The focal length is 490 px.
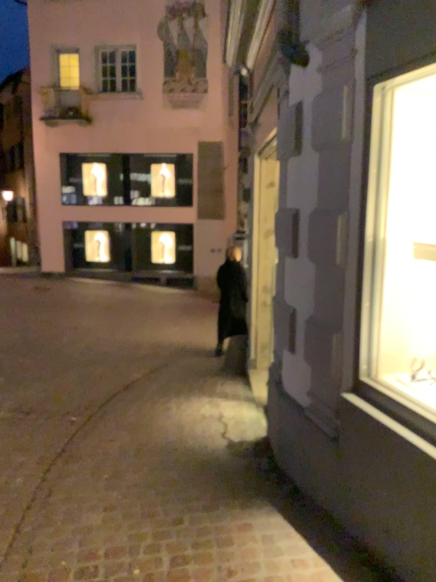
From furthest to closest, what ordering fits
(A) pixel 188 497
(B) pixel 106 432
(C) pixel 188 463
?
(B) pixel 106 432, (C) pixel 188 463, (A) pixel 188 497

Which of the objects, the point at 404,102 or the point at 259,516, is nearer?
the point at 404,102

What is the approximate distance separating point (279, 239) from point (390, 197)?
0.76m

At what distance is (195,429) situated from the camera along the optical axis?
3695 millimetres

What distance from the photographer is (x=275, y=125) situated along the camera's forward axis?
3.68 metres

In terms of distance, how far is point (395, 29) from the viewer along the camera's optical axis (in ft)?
5.92

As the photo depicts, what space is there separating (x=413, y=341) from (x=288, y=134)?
1.24 meters

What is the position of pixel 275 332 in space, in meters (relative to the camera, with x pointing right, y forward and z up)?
(0.34, 2.88, -0.28)

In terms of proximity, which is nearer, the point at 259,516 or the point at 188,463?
the point at 259,516

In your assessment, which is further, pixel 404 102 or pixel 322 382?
pixel 322 382

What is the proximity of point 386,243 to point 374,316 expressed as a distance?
1.09 ft

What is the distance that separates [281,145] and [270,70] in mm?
1127

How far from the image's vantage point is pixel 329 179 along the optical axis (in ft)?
7.45

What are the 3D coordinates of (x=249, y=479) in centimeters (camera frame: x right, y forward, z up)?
(19, 280, -112)

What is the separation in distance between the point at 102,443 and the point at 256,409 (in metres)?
1.47

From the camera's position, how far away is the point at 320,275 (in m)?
2.42

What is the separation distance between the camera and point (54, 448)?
3307 mm

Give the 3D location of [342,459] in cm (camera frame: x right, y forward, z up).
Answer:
(57, 221, -79)

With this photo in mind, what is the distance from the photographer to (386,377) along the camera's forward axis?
2.25m

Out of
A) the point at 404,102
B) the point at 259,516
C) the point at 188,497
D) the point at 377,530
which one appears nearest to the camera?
the point at 377,530

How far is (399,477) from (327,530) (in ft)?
2.00

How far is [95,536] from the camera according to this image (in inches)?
88.4

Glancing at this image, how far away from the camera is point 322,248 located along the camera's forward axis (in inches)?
93.3
